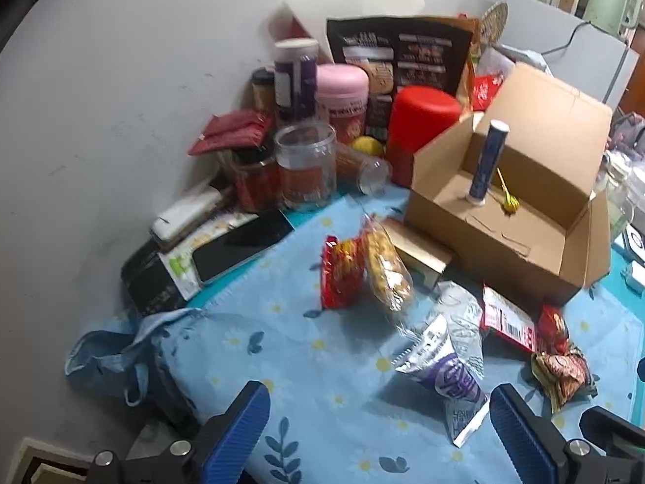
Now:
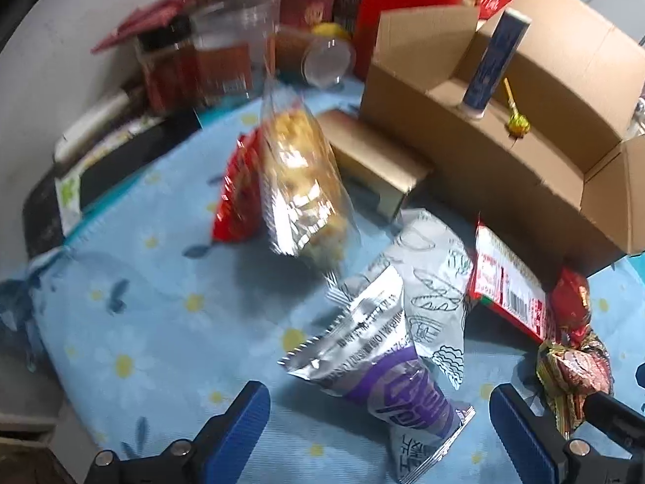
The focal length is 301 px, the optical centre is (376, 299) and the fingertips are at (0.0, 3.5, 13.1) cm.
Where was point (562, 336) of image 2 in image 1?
[551, 350]
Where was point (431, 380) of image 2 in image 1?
[466, 370]
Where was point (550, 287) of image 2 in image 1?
[536, 319]
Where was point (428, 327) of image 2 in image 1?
[461, 346]
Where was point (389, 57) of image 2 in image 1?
[420, 181]
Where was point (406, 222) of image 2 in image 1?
[442, 290]
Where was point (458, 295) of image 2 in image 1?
[476, 328]
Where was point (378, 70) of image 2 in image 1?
[415, 193]
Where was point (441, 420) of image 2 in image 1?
[473, 392]
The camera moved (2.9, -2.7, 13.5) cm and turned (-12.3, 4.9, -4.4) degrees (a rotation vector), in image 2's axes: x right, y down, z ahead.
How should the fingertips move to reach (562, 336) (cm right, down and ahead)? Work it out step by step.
In image 1: (551, 350)
Lens distortion: too large to triangulate
Estimated depth ≈ 21.3 cm
Right of the camera ≈ 15.3 cm
Down from the camera ≈ 3.0 cm
Offset = (right, down, depth) - fingertips = (15.3, 3.0, 21.3) - (0.0, 3.5, 13.1) = (15.3, -0.5, 8.2) cm
If I closed now, would that point be between the fingertips? no
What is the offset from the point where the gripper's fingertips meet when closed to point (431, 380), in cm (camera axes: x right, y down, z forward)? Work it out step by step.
In image 1: (466, 370)
Lens distortion: small
Corrected for the turn = (466, 370) rotated by (12.3, -4.9, 4.4) degrees = (433, 309)
Disparity in y = 309 - 380 = -71 px
Pixels from centre = 309 - 299 = 10 px
Depth = (focal length × move down - pixels from centre × move ahead) / disparity = (301 × (-2.7) - 10 × 13.5) / (-71) = (-812.7 - 135) / (-71) = -947.7 / (-71) = 13.3 cm
Right of the camera = (x - centre x) × depth / focal length = (431 - 376) × 13.3 / 301 = 2.4 cm
Down from the camera = (y - centre y) × depth / focal length = (380 - 299) × 13.3 / 301 = 3.6 cm
Offset = (right, down, depth) - fingertips = (2.4, 3.6, 13.3) - (0.0, 3.5, 13.1) = (2.4, 0.1, 0.2) cm
If I closed now, would that point be between the fingertips? maybe
